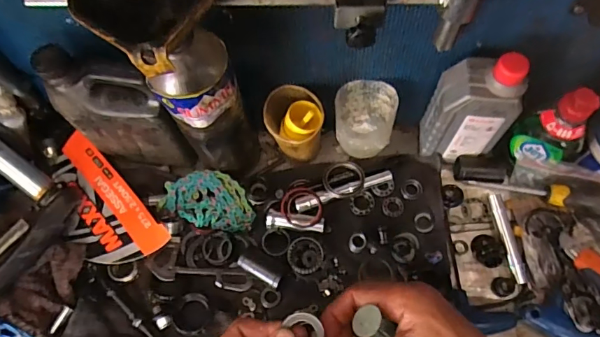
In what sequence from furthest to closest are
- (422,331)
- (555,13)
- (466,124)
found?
1. (466,124)
2. (555,13)
3. (422,331)

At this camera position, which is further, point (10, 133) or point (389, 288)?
point (10, 133)

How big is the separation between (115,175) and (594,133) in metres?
0.576

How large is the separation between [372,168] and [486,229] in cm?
15.8

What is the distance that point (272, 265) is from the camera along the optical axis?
1.765ft

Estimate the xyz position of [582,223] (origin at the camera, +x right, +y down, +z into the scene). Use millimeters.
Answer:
(331, 64, 533)

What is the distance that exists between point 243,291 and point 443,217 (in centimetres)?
25.7

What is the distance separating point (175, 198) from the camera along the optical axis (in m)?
0.557

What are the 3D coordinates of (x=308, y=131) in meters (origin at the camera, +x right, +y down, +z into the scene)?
(0.010, -0.042, 0.524)

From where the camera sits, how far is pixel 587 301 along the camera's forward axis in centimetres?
50.6

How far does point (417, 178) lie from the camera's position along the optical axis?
57.8cm

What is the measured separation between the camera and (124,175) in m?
0.572

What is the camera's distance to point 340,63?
0.513 meters

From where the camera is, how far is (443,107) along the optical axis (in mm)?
490

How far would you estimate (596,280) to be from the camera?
0.496 meters

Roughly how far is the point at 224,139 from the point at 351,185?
0.545 feet

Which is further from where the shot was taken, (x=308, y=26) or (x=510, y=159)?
(x=510, y=159)

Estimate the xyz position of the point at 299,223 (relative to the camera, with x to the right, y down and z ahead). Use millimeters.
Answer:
(0, 65, 540)

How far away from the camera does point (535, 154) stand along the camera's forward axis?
52.9cm

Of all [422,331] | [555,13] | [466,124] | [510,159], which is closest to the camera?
[422,331]

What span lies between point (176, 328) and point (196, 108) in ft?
0.836

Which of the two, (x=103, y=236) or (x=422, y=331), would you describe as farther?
(x=103, y=236)

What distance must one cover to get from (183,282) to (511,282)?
38.2 cm
